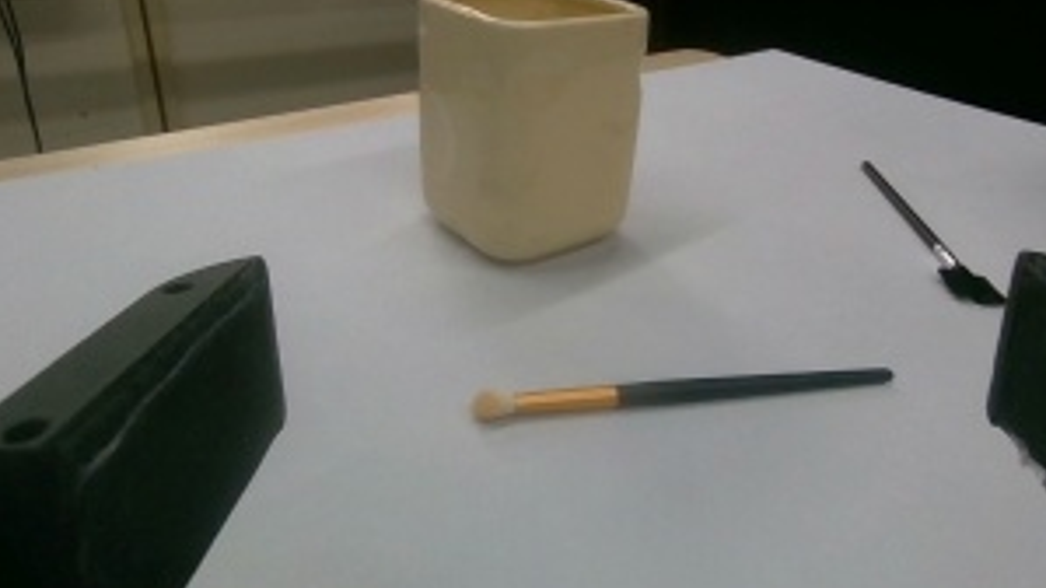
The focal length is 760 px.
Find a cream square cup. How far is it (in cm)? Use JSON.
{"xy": [529, 117], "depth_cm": 30.4}
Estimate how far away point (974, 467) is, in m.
0.247
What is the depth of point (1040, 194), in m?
0.461
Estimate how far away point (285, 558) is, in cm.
20.1
